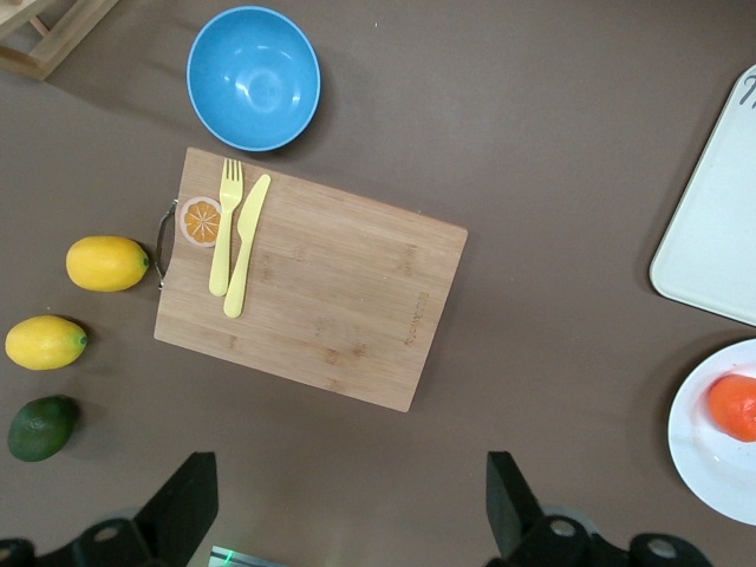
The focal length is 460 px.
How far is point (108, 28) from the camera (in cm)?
50.0
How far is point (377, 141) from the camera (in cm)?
51.4
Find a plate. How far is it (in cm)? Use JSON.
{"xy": [715, 463], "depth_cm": 57.9}
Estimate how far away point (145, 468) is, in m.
0.623
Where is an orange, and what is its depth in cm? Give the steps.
Location: (201, 212)
Edges: (195, 244), (203, 196)
Apparent size = √((203 - 195)² + (244 - 196)²) = 49 px
Real size ≈ 5.6 cm
Depth = focal length × real size / apparent size = 460 × 5.6 / 49 = 52.6 cm
